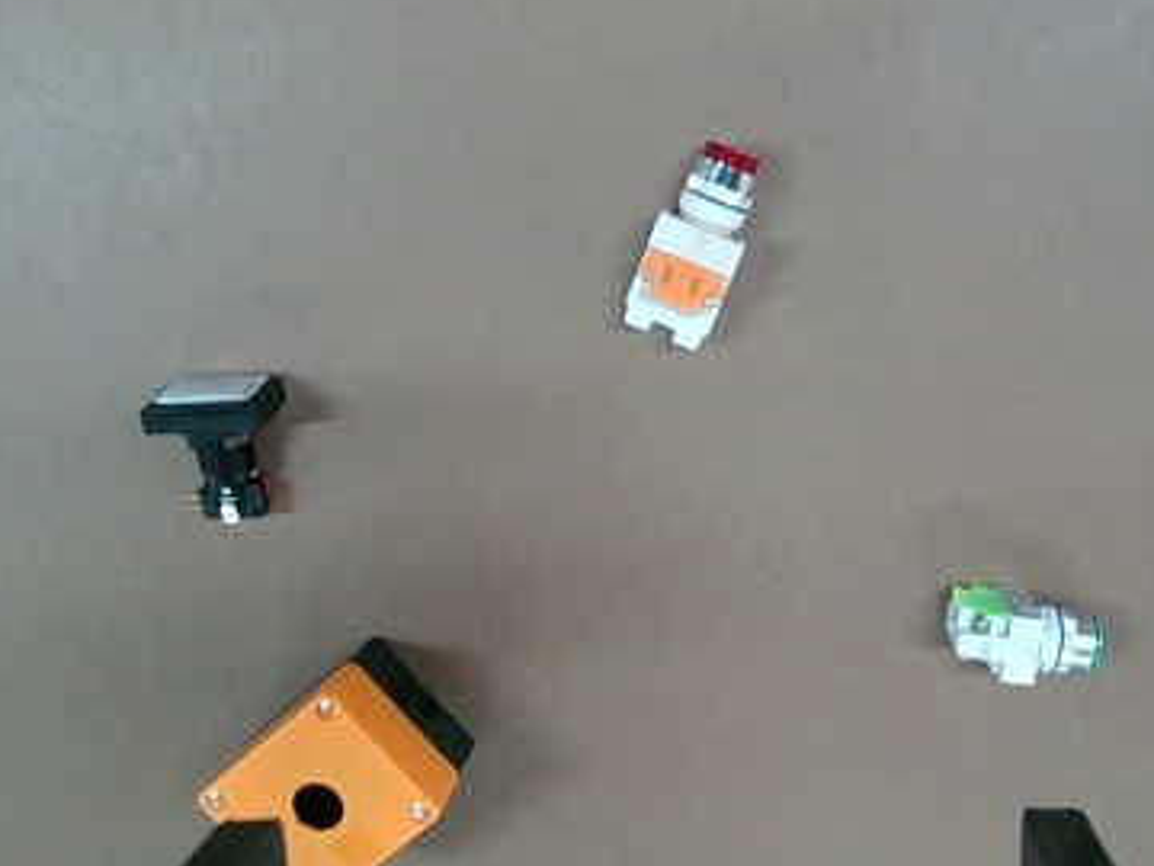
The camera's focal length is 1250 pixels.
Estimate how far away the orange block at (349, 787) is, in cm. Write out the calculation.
Actual span ≈ 7.3 cm
Endpoints: (286, 716), (403, 848)
Span in pixels = √((403 - 286)² + (848 - 716)²) = 176 px
Depth = focal length × actual span / span in pixels = 1250 × 7.3 / 176 = 51.8 cm
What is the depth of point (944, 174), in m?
0.514
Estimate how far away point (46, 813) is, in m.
0.582
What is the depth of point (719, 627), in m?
0.555
